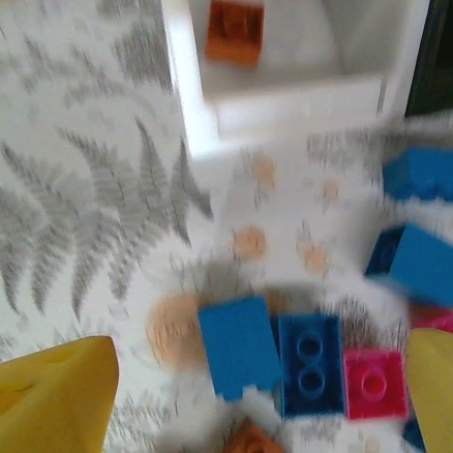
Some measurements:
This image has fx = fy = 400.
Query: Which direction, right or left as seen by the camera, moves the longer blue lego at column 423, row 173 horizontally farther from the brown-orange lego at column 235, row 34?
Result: right
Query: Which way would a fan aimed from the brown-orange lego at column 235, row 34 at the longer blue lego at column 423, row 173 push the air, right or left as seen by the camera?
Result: right
